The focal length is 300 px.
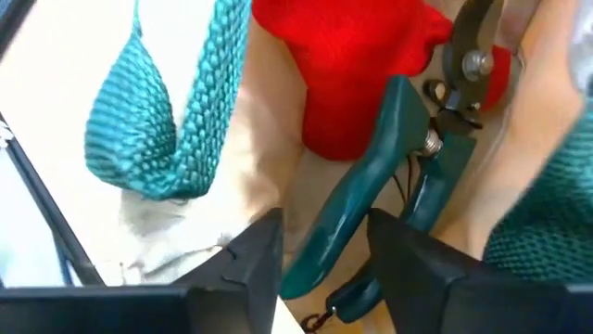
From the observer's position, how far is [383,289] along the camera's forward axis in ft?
0.298

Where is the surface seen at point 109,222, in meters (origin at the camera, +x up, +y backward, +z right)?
(-0.049, -0.264, -0.171)

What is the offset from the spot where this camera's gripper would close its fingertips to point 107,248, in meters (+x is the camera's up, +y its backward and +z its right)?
(-0.053, -0.151, -0.181)

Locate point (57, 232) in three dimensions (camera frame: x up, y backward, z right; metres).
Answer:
(-0.064, -0.287, -0.237)

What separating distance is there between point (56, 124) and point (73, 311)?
0.370m

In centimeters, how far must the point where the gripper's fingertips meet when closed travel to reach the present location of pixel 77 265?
27.8

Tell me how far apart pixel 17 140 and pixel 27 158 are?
33 mm

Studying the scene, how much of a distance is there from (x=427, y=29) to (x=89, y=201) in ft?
1.012

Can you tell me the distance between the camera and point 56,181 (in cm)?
30.1

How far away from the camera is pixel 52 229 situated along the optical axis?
0.291 meters

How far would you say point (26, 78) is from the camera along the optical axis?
34.8 centimetres

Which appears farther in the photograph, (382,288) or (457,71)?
(457,71)

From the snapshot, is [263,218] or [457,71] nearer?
[263,218]

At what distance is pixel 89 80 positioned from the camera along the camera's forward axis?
0.305 metres

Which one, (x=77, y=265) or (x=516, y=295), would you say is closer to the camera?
(x=516, y=295)

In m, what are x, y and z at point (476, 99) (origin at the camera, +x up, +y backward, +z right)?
(0.027, -0.122, 0.071)

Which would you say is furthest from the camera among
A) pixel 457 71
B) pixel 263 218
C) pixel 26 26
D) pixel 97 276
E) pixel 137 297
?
pixel 26 26

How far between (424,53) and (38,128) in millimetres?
397

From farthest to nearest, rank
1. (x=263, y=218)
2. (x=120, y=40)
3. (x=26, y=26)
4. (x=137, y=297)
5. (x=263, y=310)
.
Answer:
(x=26, y=26)
(x=120, y=40)
(x=263, y=218)
(x=263, y=310)
(x=137, y=297)

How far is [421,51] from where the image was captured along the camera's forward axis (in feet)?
0.394

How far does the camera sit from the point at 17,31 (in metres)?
0.370

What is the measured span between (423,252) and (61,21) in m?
0.445

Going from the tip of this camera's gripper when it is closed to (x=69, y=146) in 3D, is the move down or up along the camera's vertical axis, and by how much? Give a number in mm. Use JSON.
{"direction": "up", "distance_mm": 39}

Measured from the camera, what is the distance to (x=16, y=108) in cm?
34.8

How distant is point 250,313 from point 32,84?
0.429 metres

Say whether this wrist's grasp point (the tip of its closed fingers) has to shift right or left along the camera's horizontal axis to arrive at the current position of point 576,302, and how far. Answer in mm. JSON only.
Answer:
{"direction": "right", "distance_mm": 23}

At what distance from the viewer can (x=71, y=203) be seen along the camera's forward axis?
28.7cm
